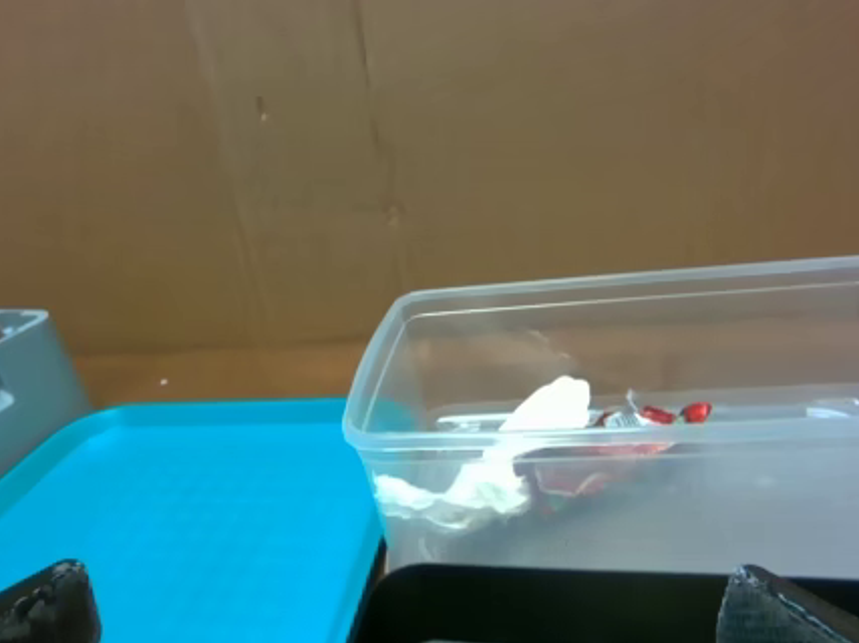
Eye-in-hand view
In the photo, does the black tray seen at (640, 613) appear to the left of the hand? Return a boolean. False
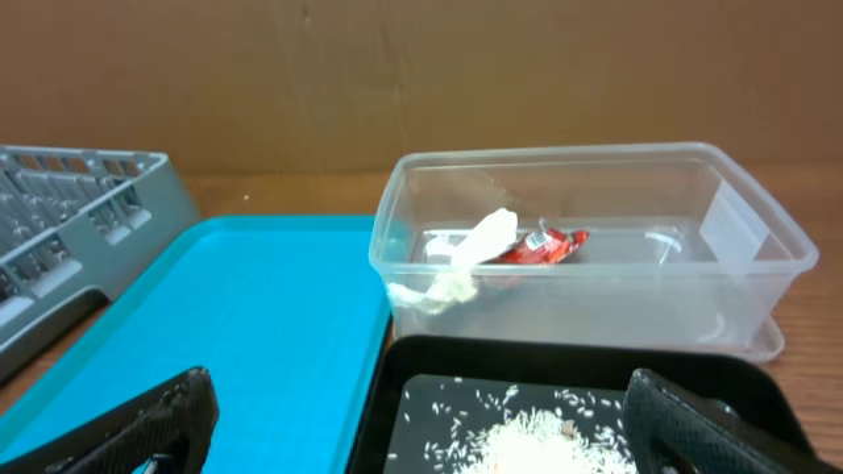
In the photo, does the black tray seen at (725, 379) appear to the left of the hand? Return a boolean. False
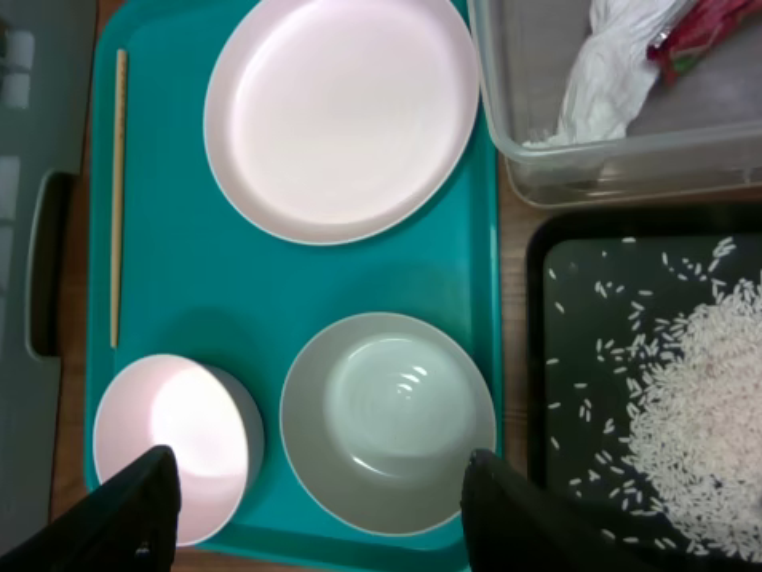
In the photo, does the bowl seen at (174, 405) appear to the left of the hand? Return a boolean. True
